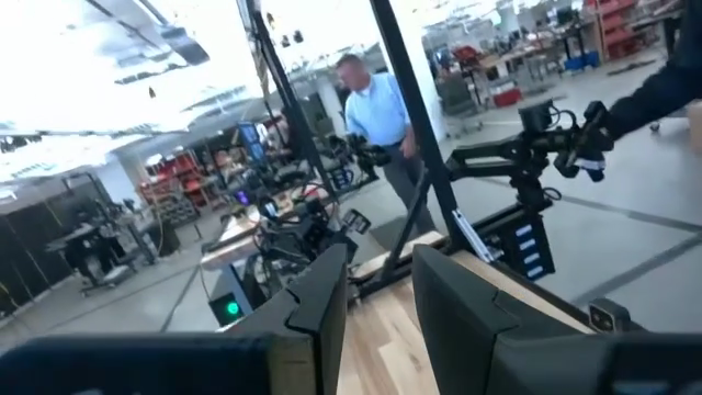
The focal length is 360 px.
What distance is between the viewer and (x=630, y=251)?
77.07 inches

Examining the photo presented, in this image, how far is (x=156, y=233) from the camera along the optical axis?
5.154 metres

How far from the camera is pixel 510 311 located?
0.066 meters

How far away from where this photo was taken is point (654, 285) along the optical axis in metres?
1.685

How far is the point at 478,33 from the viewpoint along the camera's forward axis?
16.784 feet

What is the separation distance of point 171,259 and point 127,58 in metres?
2.759

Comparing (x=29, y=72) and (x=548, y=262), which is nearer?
(x=548, y=262)

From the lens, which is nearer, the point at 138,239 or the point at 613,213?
the point at 613,213

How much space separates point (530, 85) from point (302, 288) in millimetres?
6218

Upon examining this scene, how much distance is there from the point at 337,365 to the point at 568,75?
6.548m

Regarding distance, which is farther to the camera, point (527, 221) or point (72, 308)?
point (72, 308)

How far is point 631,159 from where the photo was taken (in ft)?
9.810

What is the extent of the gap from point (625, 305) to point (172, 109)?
5.256 meters

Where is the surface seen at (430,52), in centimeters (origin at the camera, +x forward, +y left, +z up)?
(510.6, -110.4, 215.3)

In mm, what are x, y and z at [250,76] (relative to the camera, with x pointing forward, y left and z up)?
(4885, 1427, 1726)

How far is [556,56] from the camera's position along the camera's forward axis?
5288mm

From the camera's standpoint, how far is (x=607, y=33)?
513.8 centimetres

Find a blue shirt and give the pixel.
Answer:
(377, 104)
